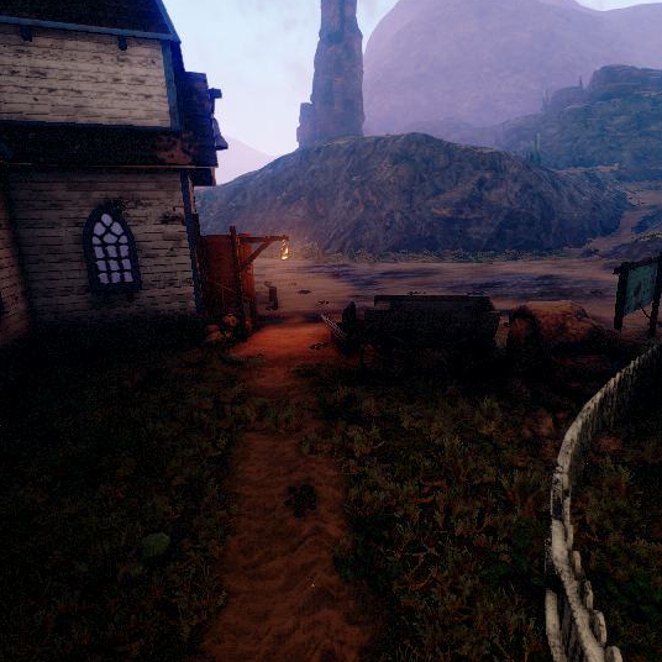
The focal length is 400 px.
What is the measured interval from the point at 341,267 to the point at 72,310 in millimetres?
19638

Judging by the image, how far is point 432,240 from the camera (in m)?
34.9

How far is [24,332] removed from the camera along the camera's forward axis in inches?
394

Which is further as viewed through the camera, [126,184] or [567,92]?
[567,92]

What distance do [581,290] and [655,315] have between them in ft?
24.2

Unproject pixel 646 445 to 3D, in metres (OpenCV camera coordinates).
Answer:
(4.80, 1.72, 5.81)

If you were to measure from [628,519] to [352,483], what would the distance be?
3268 millimetres

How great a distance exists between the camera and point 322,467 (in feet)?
19.4

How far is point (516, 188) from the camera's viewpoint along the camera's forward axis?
3493cm

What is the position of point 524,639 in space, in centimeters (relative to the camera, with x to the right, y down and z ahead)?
(160, 252, 331)

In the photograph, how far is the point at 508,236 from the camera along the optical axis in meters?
33.0

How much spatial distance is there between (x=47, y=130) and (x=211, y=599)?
10.6 meters

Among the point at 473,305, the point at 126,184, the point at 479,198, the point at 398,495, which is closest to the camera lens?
the point at 398,495

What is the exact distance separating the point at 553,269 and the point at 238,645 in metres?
25.8

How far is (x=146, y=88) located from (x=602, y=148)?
64.6 meters

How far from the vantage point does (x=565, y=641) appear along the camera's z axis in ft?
10.4

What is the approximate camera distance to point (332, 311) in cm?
1535

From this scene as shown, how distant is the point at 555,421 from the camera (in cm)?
647

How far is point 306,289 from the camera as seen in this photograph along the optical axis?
20.4 meters

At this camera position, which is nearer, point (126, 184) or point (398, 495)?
point (398, 495)

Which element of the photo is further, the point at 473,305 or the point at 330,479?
the point at 473,305

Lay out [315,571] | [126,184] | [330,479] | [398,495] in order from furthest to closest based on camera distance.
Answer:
[126,184]
[330,479]
[398,495]
[315,571]

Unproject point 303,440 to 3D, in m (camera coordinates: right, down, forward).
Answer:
(-0.42, 1.74, 6.50)
